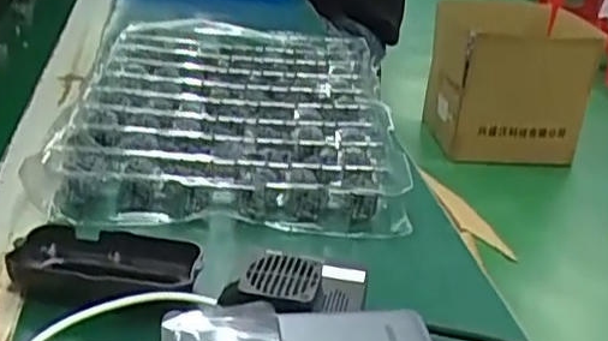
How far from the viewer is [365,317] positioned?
372 millimetres

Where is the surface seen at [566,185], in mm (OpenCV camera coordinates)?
(798, 46, 2286)

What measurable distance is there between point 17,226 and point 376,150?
0.915 feet

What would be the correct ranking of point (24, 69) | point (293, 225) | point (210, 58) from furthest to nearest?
point (24, 69), point (210, 58), point (293, 225)

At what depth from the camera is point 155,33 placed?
0.80 meters

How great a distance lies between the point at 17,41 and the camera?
0.86 m

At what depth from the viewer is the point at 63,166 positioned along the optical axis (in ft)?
1.81

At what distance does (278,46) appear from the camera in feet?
2.66

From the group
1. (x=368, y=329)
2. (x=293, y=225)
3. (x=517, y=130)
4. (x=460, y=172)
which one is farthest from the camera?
(x=517, y=130)

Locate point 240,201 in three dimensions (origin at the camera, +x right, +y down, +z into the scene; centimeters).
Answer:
(-4.5, 2.2, 54.6)

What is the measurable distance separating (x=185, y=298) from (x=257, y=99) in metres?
0.30

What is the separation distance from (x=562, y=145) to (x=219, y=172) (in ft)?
7.40

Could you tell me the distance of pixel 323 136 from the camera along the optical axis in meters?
0.63

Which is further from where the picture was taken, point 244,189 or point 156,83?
point 156,83

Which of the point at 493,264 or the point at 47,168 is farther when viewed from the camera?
the point at 493,264

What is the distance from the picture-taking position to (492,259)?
71.92 inches

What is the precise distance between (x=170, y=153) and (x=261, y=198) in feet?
0.26

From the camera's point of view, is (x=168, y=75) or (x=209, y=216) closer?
(x=209, y=216)

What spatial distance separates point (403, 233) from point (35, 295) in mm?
256

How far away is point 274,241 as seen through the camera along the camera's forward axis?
544 millimetres

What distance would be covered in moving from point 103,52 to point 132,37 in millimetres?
35

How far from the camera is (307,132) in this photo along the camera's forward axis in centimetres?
63.9

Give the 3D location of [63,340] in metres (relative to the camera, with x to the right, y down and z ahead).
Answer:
(-0.129, 0.091, 0.407)
